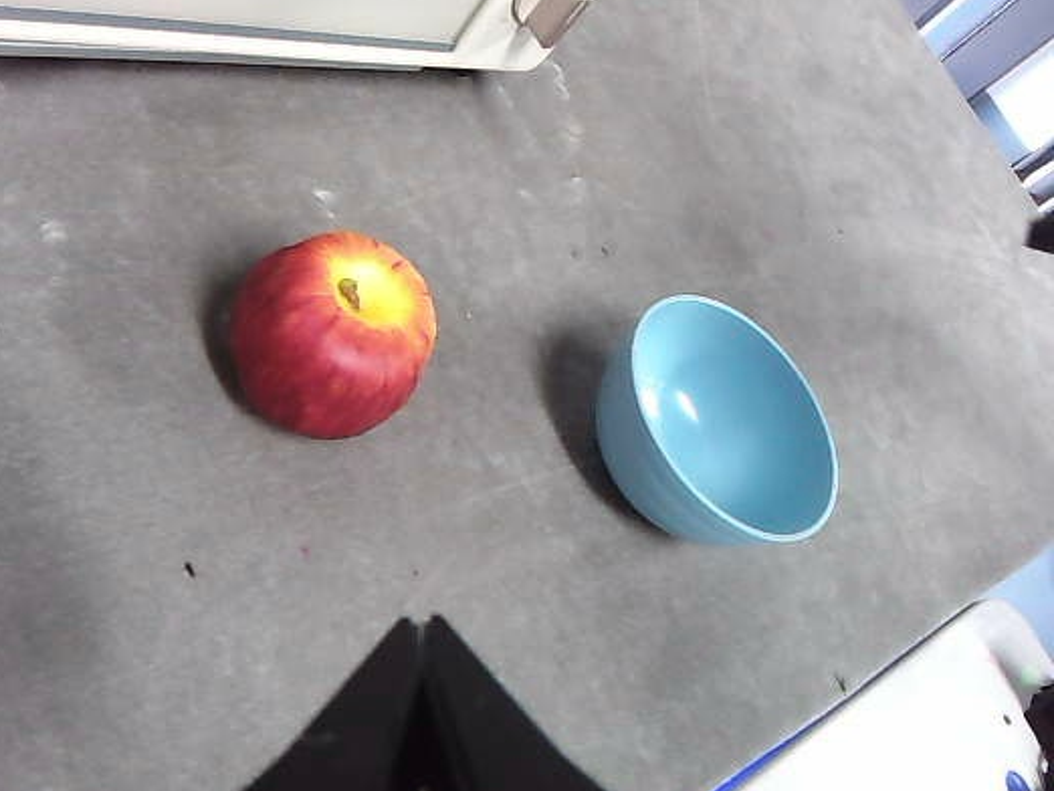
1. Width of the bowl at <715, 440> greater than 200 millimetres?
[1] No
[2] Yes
[1] No
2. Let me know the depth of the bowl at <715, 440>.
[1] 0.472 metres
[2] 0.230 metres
[1] 0.472 metres
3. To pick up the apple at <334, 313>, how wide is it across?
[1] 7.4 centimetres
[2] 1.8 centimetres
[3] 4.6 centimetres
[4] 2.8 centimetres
[1] 7.4 centimetres
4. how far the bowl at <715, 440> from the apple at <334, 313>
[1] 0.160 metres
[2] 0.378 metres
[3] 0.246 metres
[3] 0.246 metres
